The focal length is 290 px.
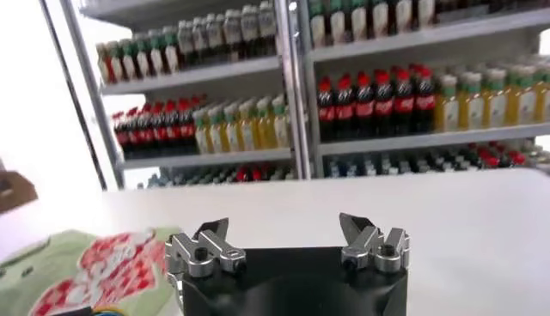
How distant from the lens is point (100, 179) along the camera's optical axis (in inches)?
52.44

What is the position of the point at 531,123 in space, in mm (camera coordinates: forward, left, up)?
(946, -849, 128)

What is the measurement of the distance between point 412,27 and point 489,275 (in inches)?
37.20

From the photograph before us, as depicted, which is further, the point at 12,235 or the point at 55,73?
the point at 55,73

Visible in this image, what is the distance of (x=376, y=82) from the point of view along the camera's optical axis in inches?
41.38

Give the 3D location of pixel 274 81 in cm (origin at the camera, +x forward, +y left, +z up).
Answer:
(143.6, 1.8, 40.4)

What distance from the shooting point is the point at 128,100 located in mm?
1950

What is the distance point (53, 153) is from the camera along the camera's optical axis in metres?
2.332

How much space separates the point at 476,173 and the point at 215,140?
95.8 centimetres

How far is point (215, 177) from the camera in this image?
143.3cm

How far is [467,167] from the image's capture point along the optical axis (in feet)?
3.433

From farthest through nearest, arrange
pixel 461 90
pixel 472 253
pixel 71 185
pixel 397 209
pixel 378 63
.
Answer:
pixel 71 185
pixel 378 63
pixel 461 90
pixel 397 209
pixel 472 253

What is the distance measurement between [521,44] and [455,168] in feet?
2.070

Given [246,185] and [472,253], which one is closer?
[472,253]

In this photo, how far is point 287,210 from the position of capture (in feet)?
1.647

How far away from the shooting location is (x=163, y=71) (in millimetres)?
1241

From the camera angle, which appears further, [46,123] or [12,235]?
[46,123]

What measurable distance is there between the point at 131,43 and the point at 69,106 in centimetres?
132.8

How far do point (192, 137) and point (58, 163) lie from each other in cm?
181.1

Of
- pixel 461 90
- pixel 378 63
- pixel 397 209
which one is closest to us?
pixel 397 209

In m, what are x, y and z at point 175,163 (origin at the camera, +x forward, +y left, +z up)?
(1.291, 0.465, -0.010)

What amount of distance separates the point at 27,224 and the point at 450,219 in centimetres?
83.4

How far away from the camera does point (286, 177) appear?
127.2cm
